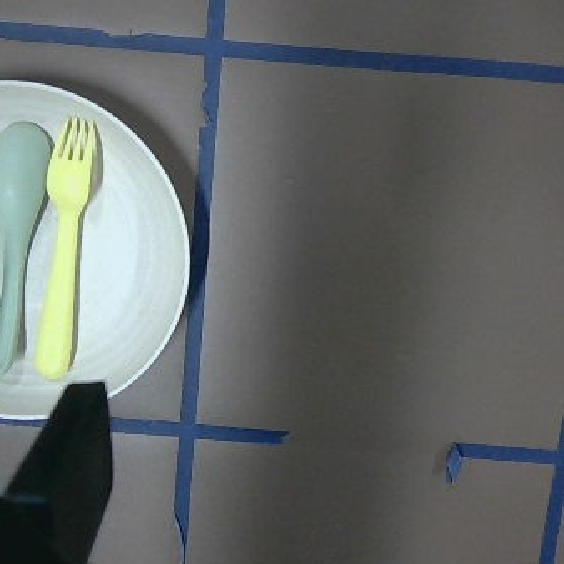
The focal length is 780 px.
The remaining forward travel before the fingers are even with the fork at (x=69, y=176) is twenty-nine centimetres.
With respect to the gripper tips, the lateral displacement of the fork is fourteen centimetres to the left.
